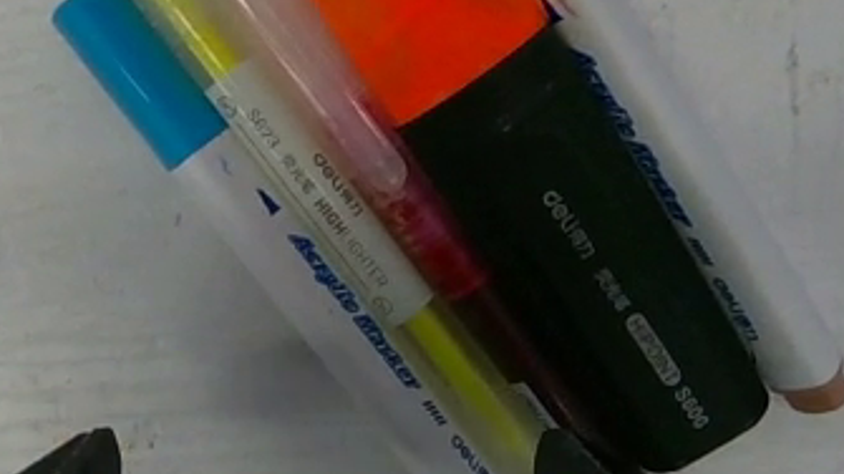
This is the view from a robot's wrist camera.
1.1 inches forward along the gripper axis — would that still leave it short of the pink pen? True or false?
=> True
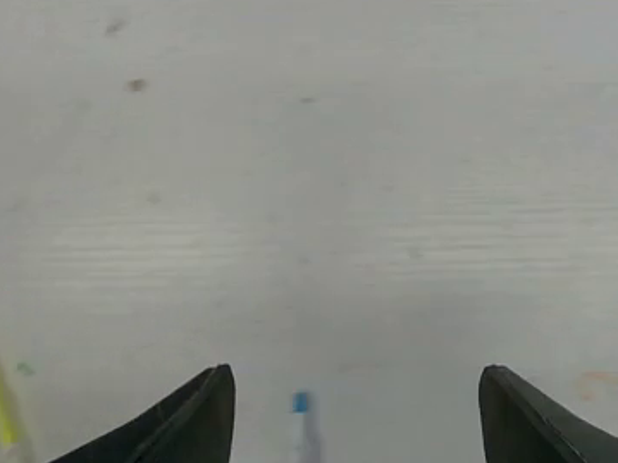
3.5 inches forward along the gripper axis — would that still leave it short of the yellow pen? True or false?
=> False
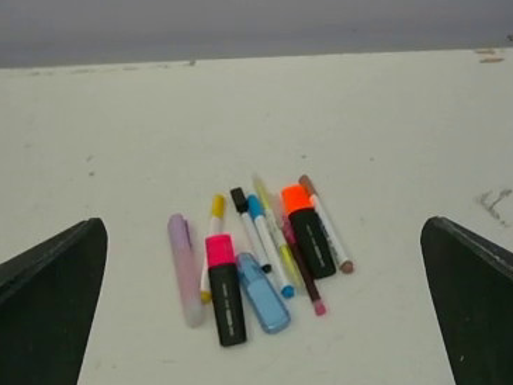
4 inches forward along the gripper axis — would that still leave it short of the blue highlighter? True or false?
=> True
